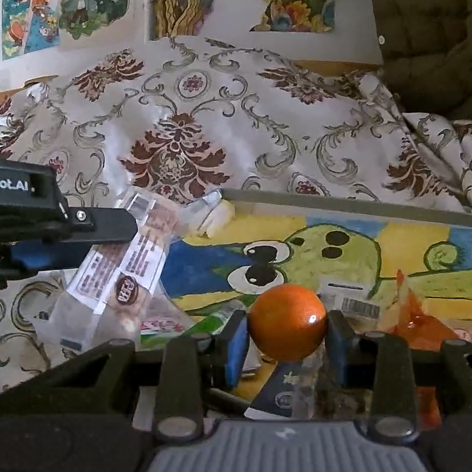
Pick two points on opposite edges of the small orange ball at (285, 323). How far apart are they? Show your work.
Physical size ≈ 2.8 cm
Endpoints: (255, 342), (321, 302)
Size in the image = √((321 - 255)² + (342 - 302)²) = 77 px
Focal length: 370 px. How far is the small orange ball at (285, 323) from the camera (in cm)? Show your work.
Depth = focal length · physical size / size in the image = 370 · 2.8 / 77 = 13.5 cm
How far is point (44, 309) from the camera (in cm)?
29.5
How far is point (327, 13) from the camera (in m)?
0.94
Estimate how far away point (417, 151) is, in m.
0.53
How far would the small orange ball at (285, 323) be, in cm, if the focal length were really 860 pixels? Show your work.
Depth = focal length · physical size / size in the image = 860 · 2.8 / 77 = 31.3 cm
